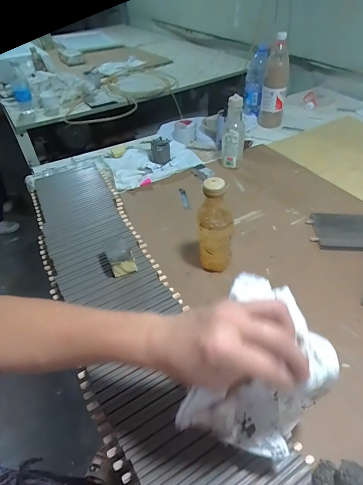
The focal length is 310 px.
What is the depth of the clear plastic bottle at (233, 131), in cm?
89.9
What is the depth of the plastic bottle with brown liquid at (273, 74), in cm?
109.3
